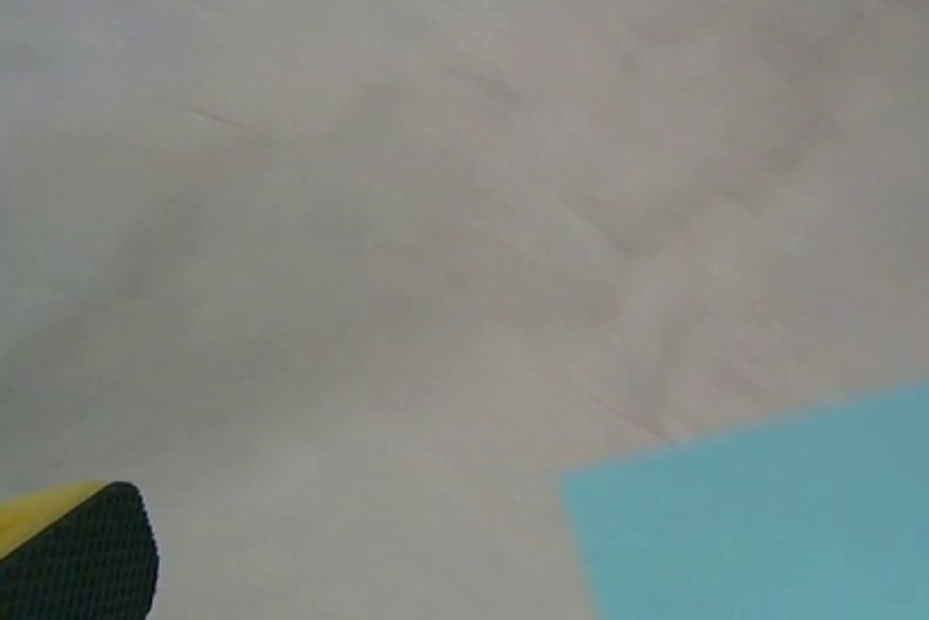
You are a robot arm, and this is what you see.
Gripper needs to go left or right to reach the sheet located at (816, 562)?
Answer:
Right.
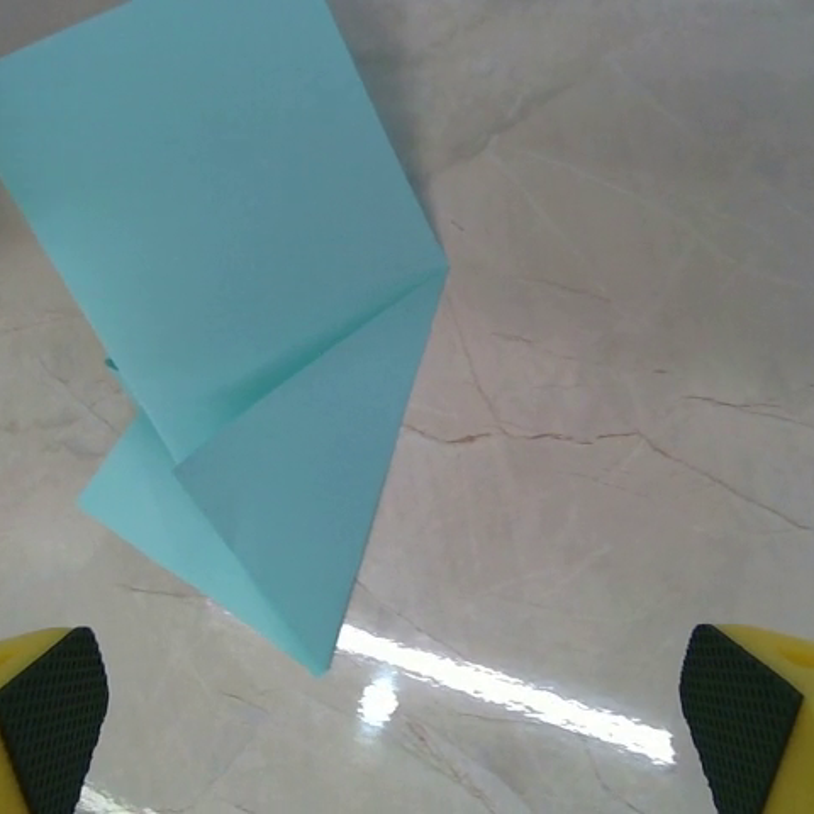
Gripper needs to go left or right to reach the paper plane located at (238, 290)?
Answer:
Left.
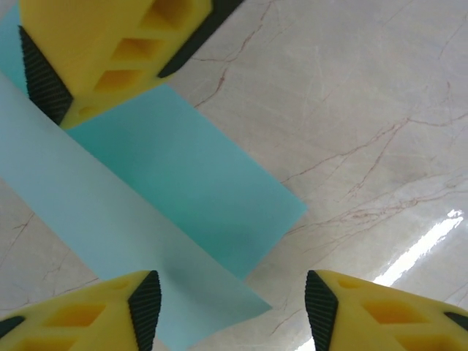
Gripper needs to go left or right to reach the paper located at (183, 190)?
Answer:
Left.
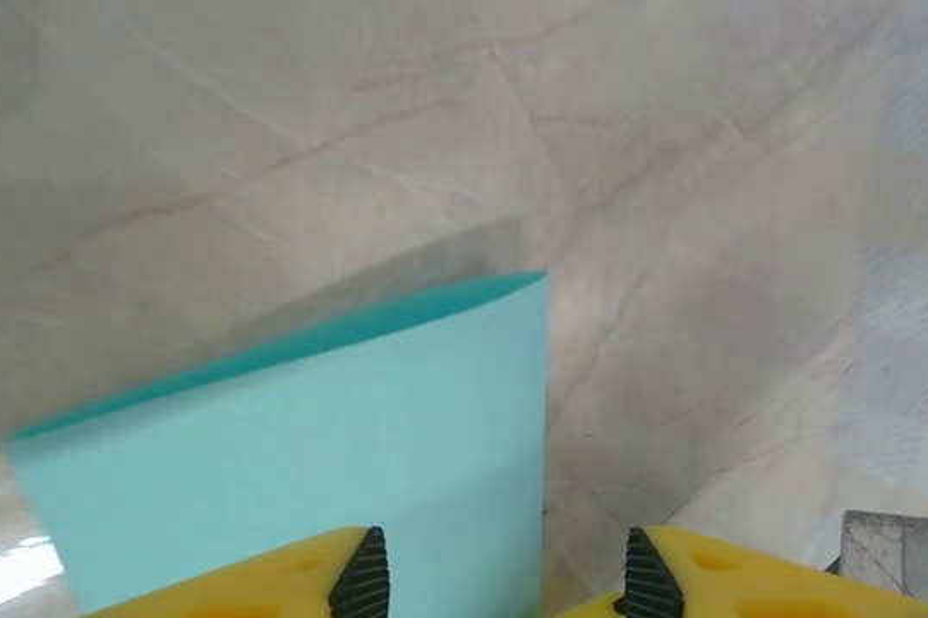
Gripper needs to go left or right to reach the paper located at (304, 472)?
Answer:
Left.
